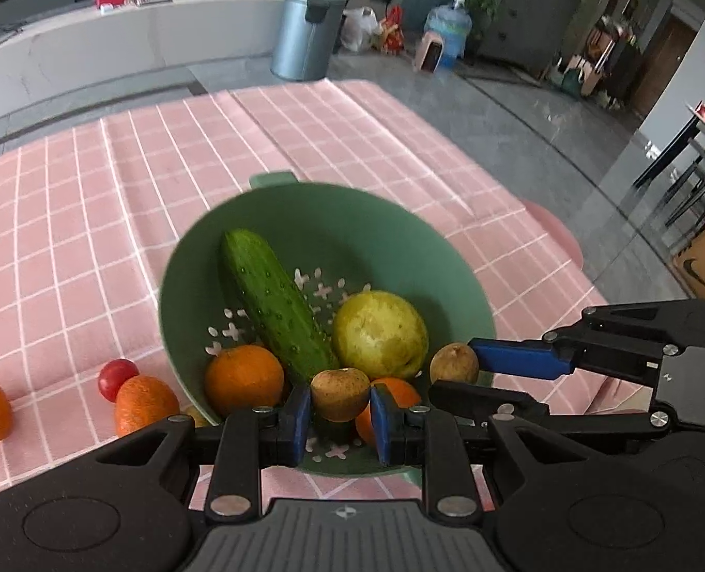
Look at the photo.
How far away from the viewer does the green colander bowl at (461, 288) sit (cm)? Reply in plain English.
25 centimeters from the camera.
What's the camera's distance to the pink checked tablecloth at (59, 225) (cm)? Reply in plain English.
About 28 centimeters.
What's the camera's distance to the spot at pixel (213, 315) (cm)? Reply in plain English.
The spot at pixel (213, 315) sits about 25 centimeters away.
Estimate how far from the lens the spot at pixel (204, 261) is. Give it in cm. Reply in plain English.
It's about 23 centimeters away.
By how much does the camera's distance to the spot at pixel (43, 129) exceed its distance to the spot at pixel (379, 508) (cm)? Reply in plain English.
Roughly 87 centimeters farther from the camera.
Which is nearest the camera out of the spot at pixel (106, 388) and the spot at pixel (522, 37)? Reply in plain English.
The spot at pixel (106, 388) is nearer the lens.
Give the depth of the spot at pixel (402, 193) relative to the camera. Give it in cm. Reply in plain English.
About 42 centimeters.
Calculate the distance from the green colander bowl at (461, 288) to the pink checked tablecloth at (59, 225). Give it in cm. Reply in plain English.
Close to 35 centimeters.
